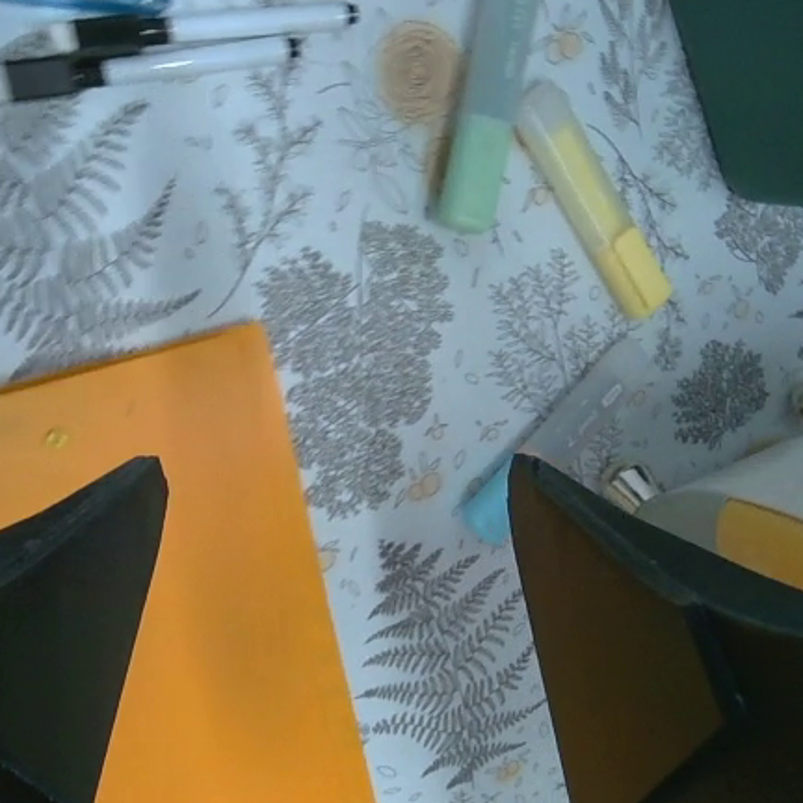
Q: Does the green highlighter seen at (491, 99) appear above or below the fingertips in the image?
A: Above
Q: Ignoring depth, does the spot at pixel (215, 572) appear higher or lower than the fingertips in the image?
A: Lower
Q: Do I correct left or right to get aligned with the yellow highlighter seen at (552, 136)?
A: Right
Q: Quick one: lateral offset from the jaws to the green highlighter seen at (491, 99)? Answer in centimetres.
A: Right 6.1 cm
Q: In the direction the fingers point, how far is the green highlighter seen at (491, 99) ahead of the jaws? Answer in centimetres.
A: 19.1 cm
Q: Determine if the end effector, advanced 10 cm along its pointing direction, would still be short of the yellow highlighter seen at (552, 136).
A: Yep
